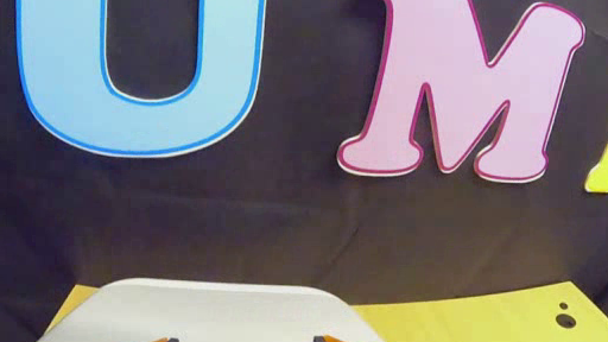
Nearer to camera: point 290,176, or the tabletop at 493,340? Point 290,176.
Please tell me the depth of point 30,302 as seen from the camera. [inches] Depth: 20.9 in.
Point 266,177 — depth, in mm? Maybe 488 mm.
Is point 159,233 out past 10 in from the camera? yes
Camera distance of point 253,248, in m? Approximately 0.553 m.
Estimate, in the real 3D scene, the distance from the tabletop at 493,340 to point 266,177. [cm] 56.6 cm or so.
